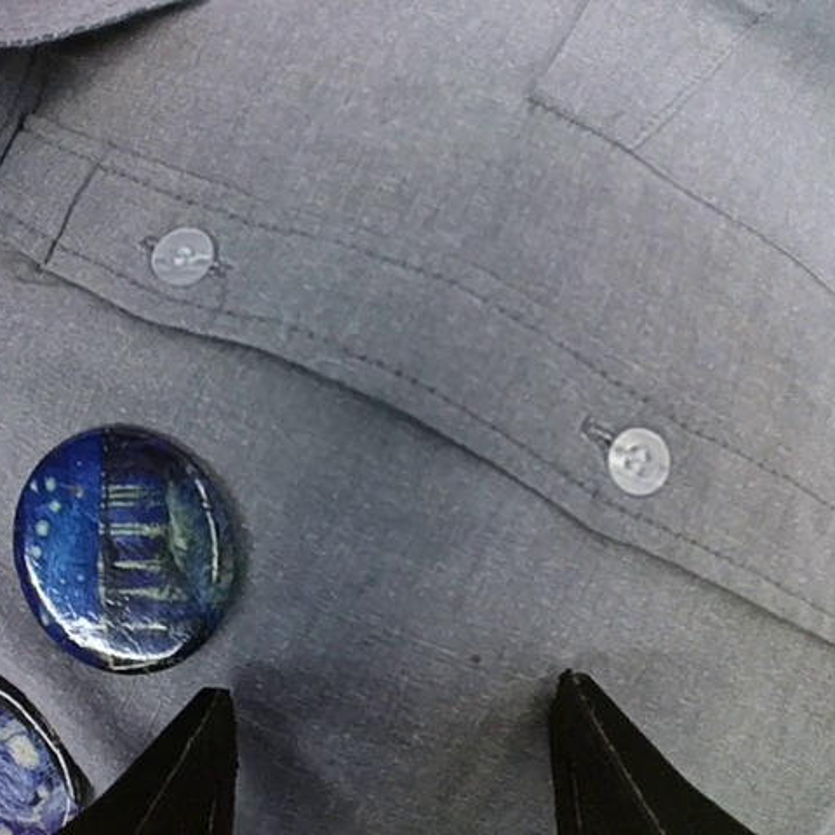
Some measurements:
Q1. Give the horizontal offset in the image from the fingertips to the garment @ (517, 230). Report lengths in centimetres.
A1. right 2.4 centimetres

Q2. Give the horizontal offset in the image from the fingertips to the white button @ (641, 453). Report lengths in centimetres.
A2. right 4.4 centimetres

Q3. How deep is the white button @ (641, 453) relative to the fingertips, in the gripper's pointing direction (centimetres)?
A3. 2.2 centimetres

